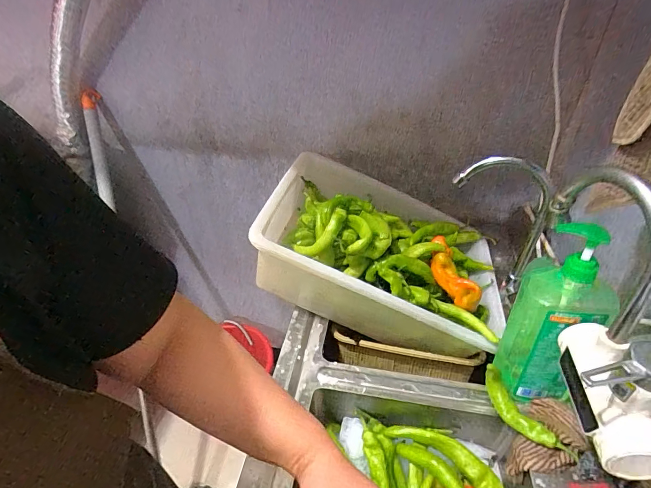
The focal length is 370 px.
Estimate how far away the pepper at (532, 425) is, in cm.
52.3
